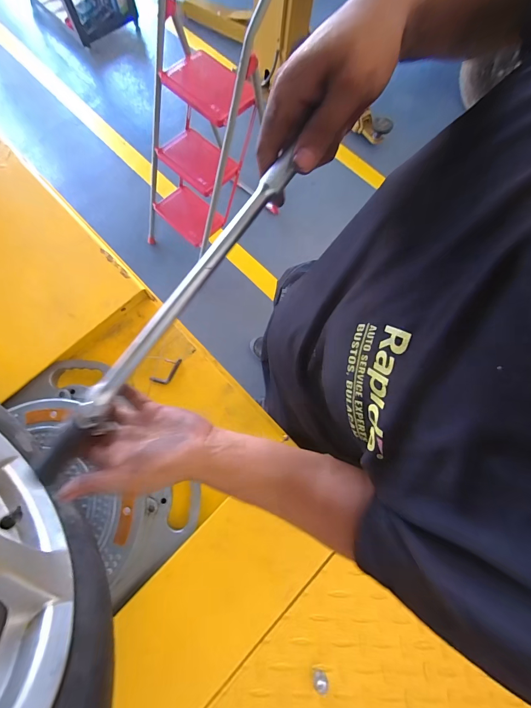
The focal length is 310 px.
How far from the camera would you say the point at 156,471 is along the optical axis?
0.920ft

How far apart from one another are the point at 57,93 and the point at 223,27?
1089mm

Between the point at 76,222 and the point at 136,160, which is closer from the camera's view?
the point at 76,222

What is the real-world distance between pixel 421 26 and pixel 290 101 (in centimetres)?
12.7

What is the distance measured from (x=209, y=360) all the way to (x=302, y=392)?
26.1 centimetres

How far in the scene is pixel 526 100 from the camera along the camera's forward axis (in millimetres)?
196

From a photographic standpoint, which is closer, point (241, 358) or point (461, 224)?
point (461, 224)

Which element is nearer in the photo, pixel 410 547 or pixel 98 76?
pixel 410 547

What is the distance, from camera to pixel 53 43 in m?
1.775

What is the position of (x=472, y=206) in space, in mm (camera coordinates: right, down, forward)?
(133, -97, 204)

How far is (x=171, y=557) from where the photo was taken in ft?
1.631

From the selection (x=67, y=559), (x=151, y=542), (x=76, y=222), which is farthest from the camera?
(x=76, y=222)

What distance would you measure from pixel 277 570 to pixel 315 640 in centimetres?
9.8

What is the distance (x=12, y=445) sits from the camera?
0.395 metres

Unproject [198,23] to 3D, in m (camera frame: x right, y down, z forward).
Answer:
(-0.401, -1.980, 1.748)

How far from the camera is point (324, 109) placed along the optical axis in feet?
0.711

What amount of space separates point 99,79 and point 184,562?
8.221 feet

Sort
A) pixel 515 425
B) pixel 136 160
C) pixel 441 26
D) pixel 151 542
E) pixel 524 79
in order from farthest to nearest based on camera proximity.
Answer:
pixel 136 160 > pixel 151 542 > pixel 441 26 > pixel 524 79 > pixel 515 425

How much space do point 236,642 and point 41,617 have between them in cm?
29.2

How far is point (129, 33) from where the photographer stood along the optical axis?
71.83 inches

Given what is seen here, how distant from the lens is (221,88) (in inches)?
38.02

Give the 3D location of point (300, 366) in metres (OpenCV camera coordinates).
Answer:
(0.043, 0.014, 0.390)

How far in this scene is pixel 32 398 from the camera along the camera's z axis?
1.722ft
